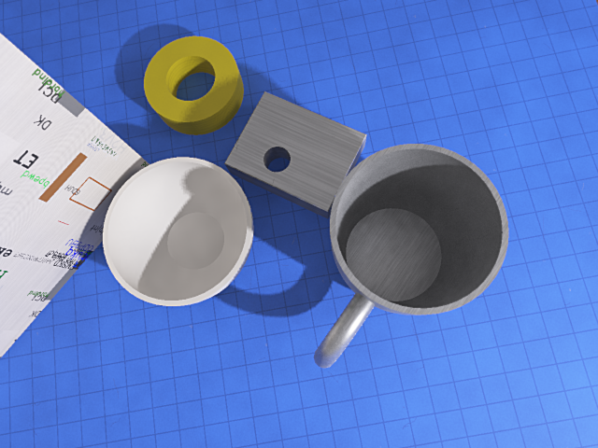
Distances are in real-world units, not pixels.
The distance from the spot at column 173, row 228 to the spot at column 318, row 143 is 104 millimeters.
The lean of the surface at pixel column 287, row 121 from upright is 90°.
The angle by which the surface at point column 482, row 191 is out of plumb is 0°.
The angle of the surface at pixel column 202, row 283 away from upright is 44°.
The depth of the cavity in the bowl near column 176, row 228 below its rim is 34 millimeters.
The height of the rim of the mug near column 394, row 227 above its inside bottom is 76 millimeters.
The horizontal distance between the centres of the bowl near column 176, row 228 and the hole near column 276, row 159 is 69 millimeters.
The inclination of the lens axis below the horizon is 76°.
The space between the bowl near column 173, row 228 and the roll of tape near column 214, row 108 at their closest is 32 millimeters.
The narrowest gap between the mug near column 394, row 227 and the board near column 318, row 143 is 11 millimeters.
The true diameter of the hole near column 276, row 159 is 16 millimeters.
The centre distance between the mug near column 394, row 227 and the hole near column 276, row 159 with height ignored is 88 millimeters.
